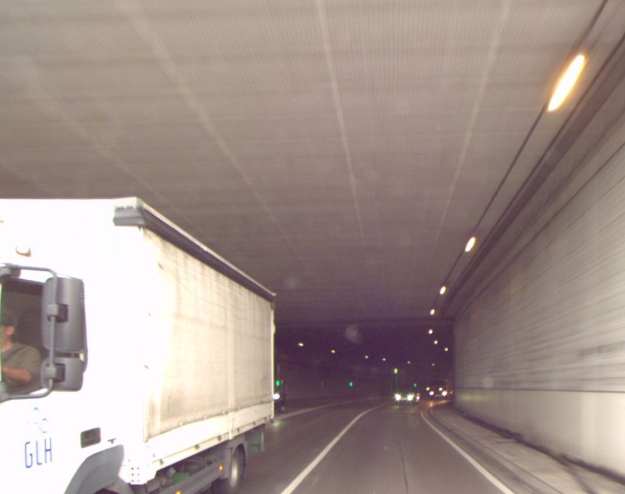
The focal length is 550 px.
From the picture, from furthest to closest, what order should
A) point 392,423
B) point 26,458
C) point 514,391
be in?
1. point 392,423
2. point 514,391
3. point 26,458

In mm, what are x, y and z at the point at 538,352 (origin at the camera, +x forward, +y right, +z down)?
(11406, 5002, 2200)

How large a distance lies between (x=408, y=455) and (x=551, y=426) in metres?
3.22

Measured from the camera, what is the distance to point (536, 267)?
12.0 m

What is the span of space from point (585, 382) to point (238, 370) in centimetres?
561

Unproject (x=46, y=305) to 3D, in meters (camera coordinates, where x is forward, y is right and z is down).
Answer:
(3.39, -1.50, 0.36)

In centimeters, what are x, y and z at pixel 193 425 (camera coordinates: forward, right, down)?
(551, -120, 178)

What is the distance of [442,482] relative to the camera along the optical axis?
26.7 feet

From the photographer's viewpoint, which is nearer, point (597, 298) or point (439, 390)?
point (597, 298)

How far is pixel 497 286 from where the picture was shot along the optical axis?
1654 centimetres

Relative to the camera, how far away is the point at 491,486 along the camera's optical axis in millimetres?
7699

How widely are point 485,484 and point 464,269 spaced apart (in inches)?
426

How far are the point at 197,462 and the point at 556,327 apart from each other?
7.62 metres

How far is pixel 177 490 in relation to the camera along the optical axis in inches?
233

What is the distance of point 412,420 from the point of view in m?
21.0

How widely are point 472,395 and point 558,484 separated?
46.8 feet

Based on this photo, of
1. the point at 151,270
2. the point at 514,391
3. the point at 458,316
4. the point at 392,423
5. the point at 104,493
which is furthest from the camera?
the point at 458,316

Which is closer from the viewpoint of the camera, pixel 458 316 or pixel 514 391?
pixel 514 391

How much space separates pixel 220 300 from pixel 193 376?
1.27 meters

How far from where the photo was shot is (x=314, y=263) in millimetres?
17206

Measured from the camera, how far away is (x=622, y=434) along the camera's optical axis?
677cm

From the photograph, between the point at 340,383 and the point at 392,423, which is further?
the point at 340,383

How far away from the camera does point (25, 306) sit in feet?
11.8
